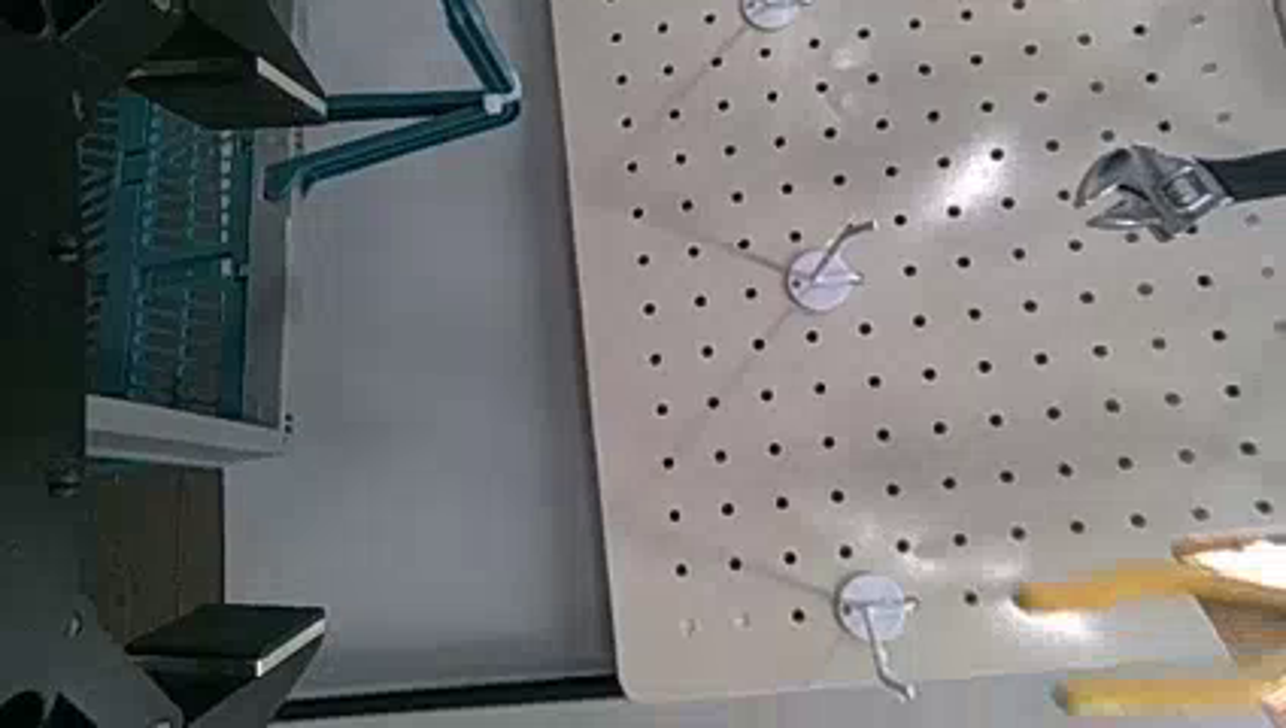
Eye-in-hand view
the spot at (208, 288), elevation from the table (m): 0.137
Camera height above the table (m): 0.389
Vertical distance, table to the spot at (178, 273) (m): 0.136
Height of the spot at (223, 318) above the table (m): 0.139
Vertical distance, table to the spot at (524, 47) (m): 0.000
